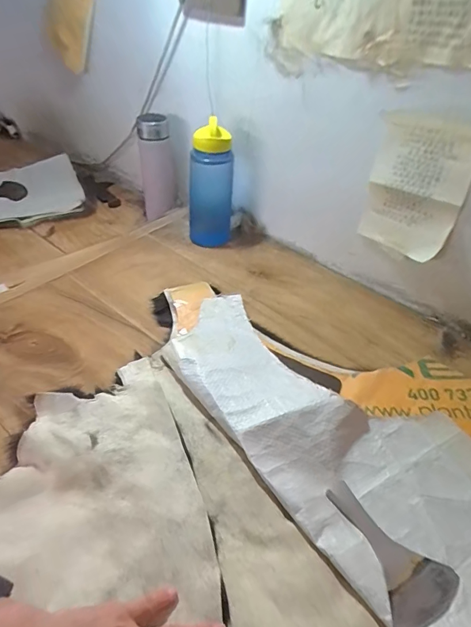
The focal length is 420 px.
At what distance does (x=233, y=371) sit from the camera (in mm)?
559

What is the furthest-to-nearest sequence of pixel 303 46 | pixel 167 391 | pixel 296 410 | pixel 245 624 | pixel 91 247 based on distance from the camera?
pixel 91 247 → pixel 303 46 → pixel 167 391 → pixel 296 410 → pixel 245 624

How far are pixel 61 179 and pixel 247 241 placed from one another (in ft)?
1.75

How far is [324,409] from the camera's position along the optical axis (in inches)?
19.99

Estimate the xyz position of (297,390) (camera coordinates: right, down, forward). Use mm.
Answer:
(79, 97, 529)

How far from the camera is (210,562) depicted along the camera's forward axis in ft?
1.33

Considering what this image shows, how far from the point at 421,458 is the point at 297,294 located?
0.33 meters

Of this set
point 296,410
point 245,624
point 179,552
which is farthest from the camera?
point 296,410

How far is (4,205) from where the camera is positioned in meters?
0.96

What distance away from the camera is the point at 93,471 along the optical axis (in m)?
0.46

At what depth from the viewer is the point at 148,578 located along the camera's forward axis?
1.296ft

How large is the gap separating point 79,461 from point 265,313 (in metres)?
0.36

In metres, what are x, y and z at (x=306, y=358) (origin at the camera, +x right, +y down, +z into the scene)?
(0.104, 0.066, 0.622)

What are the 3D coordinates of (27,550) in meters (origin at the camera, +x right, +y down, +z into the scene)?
(-0.197, 0.226, 0.400)

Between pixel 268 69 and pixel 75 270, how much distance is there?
0.48 m

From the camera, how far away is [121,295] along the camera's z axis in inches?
27.60

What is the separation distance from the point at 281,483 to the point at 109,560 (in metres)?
0.19

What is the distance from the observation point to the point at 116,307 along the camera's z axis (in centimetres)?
68.5

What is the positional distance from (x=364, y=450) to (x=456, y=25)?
51.4 cm

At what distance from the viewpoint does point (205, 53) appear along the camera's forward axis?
2.552 feet

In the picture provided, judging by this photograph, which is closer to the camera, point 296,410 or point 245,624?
point 245,624

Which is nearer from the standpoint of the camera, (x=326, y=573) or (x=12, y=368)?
(x=326, y=573)

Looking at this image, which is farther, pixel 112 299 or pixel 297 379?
pixel 112 299
